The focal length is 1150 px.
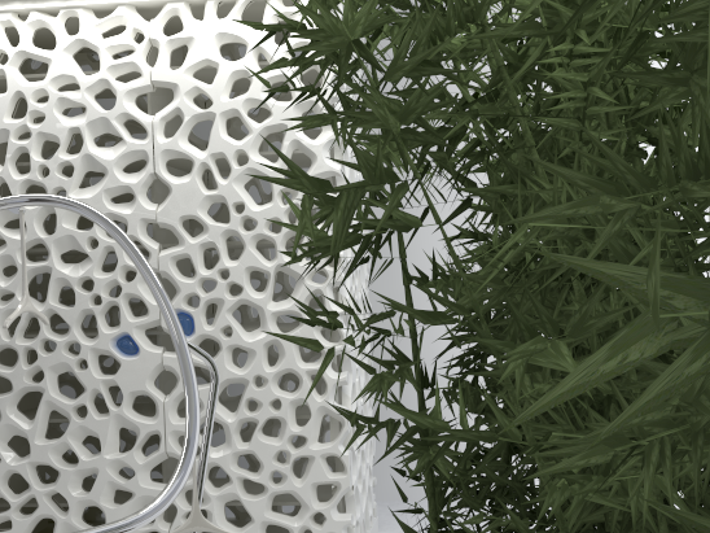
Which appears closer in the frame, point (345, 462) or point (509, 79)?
point (509, 79)

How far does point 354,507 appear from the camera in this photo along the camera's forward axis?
20.4 ft

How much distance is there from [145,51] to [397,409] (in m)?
5.14

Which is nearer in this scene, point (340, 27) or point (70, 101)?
point (340, 27)

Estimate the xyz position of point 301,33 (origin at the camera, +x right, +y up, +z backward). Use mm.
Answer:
(-67, 289, -1455)

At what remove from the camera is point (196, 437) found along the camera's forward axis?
14.9 ft

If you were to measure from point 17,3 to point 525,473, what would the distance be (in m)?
4.15

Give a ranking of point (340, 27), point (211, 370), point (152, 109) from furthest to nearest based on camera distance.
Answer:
1. point (152, 109)
2. point (211, 370)
3. point (340, 27)

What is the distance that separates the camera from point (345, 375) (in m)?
6.06

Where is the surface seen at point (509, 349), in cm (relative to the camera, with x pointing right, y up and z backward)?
(16, -9, -122)

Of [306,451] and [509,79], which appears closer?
[509,79]

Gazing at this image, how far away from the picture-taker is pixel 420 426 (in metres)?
1.42

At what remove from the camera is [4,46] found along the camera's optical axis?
248 inches

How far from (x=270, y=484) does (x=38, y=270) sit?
5.65 feet

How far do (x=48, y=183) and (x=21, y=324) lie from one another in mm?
783

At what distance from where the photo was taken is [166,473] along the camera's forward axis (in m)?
6.45

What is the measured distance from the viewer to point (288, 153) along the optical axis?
20.1ft

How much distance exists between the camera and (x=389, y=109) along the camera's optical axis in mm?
1380

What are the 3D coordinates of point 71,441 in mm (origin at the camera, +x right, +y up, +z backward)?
(-1551, -958, -6247)

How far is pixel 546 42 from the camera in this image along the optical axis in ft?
6.49

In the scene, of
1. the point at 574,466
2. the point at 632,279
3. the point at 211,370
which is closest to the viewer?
the point at 632,279

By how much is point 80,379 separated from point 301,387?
1.21 metres

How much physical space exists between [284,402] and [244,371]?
28 centimetres
